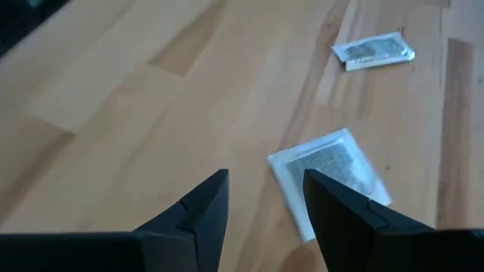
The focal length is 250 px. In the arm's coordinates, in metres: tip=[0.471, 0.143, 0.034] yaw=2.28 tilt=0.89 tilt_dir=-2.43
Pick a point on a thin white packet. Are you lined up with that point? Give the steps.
Thin white packet: pixel (380, 50)
Spot straight below the gripper: (264, 202)
Error right in the image: about 0.098 m
Error up in the image: about 0.122 m
Image right, in the arm's axes = (cos(yaw), sin(yaw)) = (cos(2.28), sin(2.28)) = (-0.651, 0.759)
Image up, in the arm's axes = (-sin(yaw), cos(yaw)) = (-0.759, -0.651)
Move = error right * image right + error up * image up = 0.098 * (-0.651, 0.759) + 0.122 * (-0.759, -0.651) = (-0.156, -0.005) m
Goal = tip + move = (0.471, 0.143) + (-0.156, -0.005) = (0.315, 0.138) m
Length of the move = sqrt((-0.156)^2 + (-0.005)^2) = 0.156 m
Lined up (within 0.02 m)? 0.156 >= 0.02, so no
